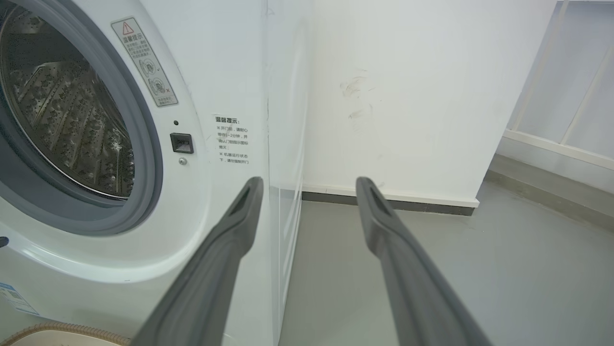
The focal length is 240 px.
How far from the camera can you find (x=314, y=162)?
92.8 centimetres

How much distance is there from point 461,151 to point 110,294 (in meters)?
1.029

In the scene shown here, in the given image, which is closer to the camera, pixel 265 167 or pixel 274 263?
pixel 265 167

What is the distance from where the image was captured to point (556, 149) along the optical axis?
113.8 centimetres

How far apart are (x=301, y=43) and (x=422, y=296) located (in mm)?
428

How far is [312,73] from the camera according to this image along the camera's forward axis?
77.6cm

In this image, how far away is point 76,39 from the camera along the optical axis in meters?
0.215

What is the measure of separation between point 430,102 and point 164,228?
0.810 m

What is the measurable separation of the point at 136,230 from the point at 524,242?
3.791 feet

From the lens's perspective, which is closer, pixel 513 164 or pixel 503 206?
pixel 503 206

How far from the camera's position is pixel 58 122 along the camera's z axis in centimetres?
51.9

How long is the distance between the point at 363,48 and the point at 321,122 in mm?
268

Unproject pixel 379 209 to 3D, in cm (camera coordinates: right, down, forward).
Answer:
(2.8, 1.5, 9.2)

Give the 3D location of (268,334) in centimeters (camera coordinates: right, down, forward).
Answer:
(-6.4, 28.1, 40.1)

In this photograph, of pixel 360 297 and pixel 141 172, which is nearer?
pixel 141 172

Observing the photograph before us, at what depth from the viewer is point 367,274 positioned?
2.261 ft

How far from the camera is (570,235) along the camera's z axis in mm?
862

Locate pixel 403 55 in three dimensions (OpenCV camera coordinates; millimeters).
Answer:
(299, -354, 719)

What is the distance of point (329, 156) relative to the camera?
909 mm

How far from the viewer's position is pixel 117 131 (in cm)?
66.4

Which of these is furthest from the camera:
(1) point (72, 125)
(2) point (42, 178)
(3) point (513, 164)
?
(3) point (513, 164)

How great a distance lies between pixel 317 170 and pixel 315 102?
0.881 feet

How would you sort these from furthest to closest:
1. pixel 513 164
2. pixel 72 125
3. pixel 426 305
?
1. pixel 513 164
2. pixel 72 125
3. pixel 426 305
